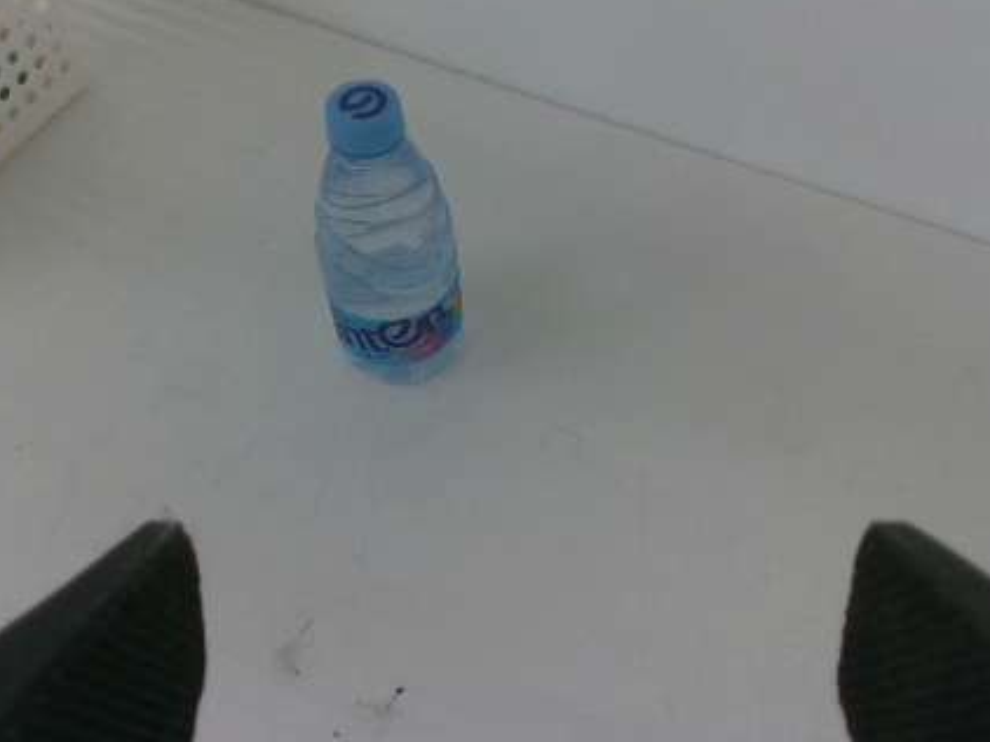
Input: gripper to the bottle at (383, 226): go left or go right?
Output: Easy: left.
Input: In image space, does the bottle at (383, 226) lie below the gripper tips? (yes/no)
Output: No.
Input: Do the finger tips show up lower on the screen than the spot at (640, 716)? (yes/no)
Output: No.
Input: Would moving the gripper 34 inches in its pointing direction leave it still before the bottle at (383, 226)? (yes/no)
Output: no
